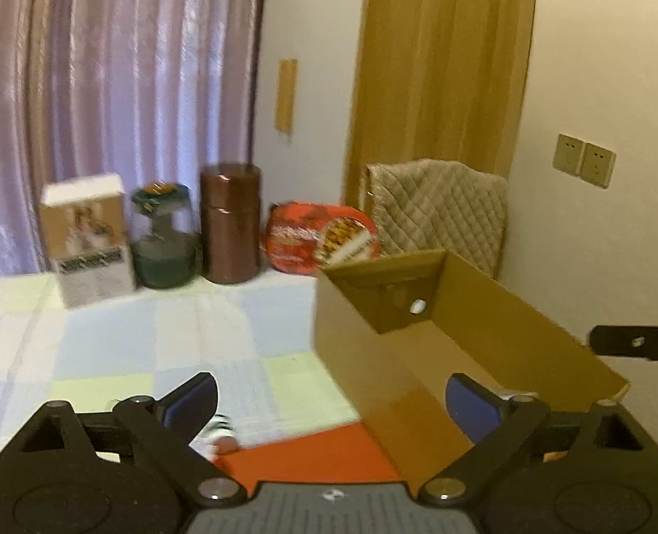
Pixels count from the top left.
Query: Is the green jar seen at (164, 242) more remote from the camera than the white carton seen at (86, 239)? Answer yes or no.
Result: yes
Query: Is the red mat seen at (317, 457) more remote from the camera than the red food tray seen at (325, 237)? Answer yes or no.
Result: no
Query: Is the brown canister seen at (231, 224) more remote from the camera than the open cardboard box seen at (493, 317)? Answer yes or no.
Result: yes
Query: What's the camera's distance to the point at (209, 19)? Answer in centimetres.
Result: 117.1 centimetres from the camera.
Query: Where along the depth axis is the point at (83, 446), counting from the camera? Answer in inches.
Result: It's roughly 2.6 inches from the lens.
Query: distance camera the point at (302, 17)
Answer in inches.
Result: 35.0 inches, roughly.
